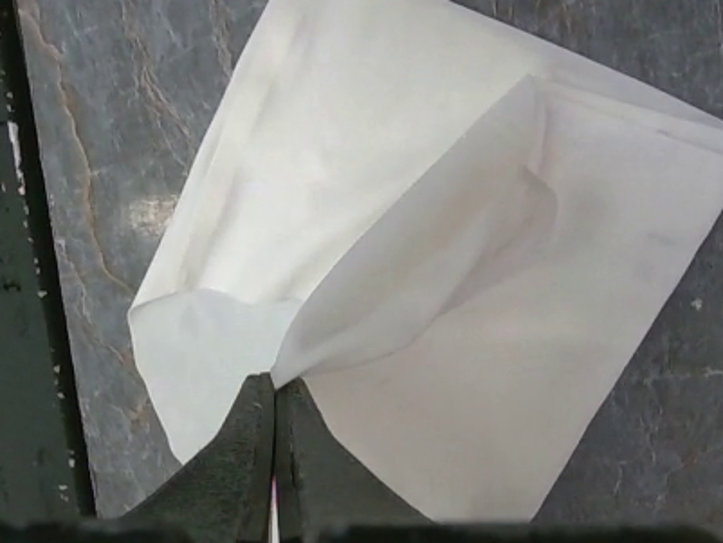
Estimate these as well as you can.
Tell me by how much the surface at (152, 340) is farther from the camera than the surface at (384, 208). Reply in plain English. 39 millimeters, approximately.
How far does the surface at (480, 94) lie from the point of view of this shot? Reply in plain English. Roughly 204 millimeters from the viewpoint.
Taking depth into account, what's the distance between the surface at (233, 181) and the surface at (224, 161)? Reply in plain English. Straight line: 7 millimeters.
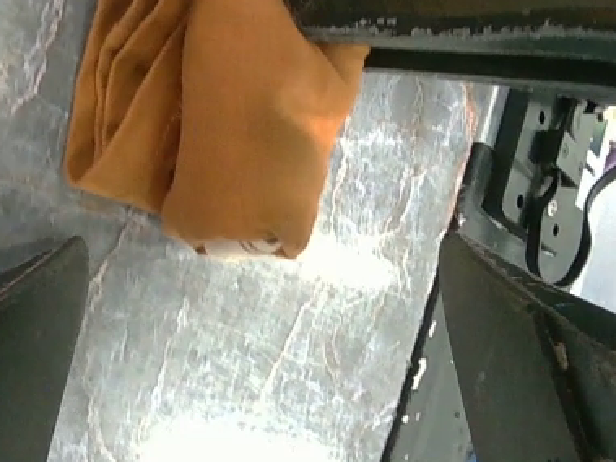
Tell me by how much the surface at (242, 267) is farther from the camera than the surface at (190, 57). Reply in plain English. 54 millimeters, approximately.
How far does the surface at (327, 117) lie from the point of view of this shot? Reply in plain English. Roughly 138 millimeters from the viewpoint.
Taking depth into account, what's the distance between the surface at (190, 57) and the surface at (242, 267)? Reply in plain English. Straight line: 73 millimeters.
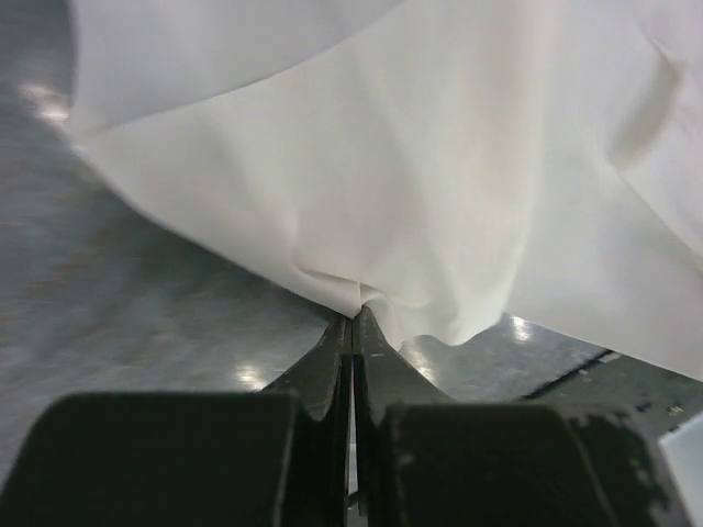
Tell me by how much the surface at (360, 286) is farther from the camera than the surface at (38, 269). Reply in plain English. 35 millimeters, approximately.
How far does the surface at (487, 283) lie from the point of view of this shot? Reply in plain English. Roughly 156 millimeters from the viewpoint.
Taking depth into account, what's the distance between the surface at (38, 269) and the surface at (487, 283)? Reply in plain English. Straight line: 137 millimeters.
